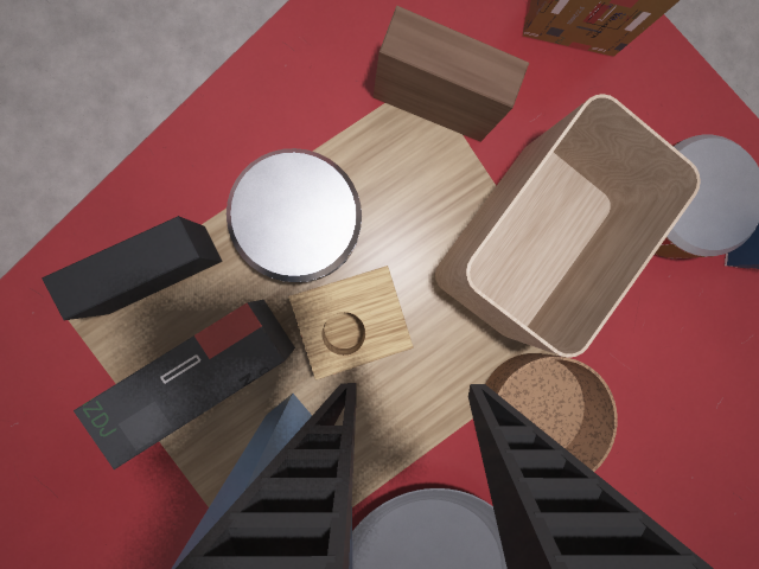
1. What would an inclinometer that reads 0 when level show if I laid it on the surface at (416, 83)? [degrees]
about 90°
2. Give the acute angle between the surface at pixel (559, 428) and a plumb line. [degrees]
about 90°
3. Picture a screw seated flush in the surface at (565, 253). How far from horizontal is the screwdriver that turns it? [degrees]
about 90°
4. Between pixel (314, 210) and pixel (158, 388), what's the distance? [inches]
about 5 inches
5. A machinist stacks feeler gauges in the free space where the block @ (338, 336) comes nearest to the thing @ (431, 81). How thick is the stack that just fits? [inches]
about 4 inches
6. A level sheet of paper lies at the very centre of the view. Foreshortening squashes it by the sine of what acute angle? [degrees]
about 85°
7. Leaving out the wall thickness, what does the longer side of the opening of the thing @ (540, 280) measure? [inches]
about 5 inches
